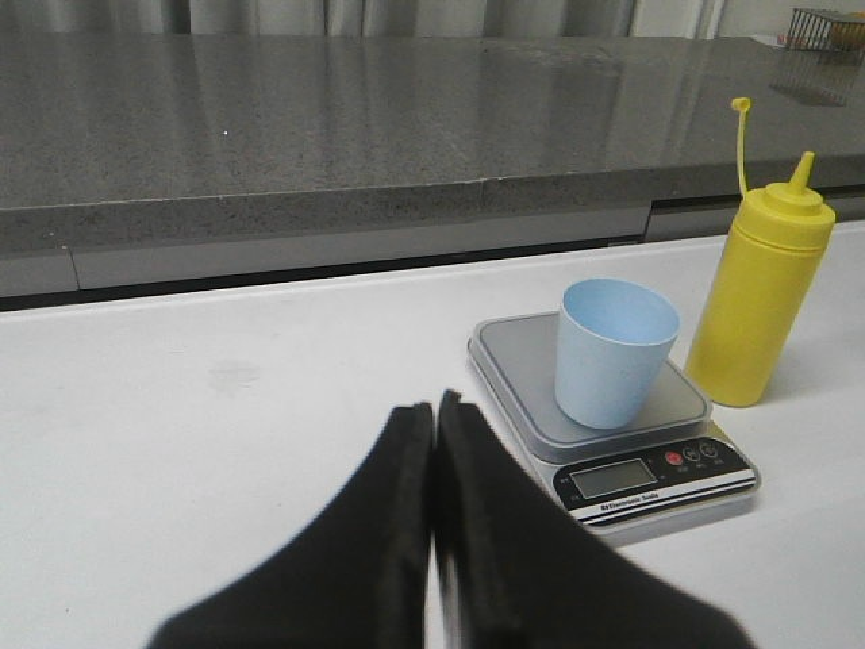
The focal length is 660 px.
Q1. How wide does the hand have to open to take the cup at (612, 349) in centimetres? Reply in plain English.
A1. Close to 6.9 cm.

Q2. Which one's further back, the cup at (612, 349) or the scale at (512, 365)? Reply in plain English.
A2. Farther: the scale

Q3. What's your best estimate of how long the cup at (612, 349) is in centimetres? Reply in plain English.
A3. 10.1 cm or so.

